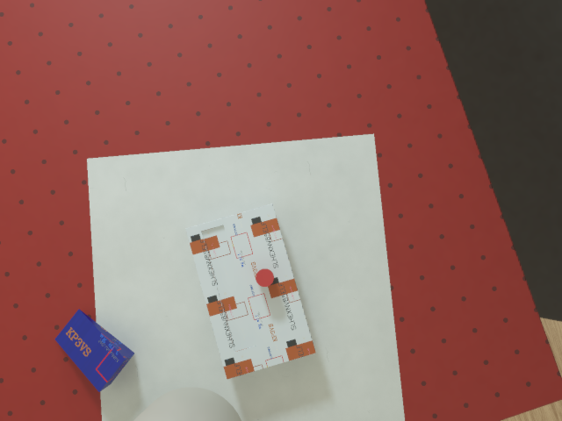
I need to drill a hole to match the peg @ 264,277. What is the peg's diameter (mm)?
19
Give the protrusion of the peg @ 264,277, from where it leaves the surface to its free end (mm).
29
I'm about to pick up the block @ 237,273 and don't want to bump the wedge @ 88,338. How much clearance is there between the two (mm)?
100
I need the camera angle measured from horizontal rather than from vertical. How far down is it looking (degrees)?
84
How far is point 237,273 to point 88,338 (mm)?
188
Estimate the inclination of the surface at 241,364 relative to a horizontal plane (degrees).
0
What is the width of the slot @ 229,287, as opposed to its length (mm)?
26
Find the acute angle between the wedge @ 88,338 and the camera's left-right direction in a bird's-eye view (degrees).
37
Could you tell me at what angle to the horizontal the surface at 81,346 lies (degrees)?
28
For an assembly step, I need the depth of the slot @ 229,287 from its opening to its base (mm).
4
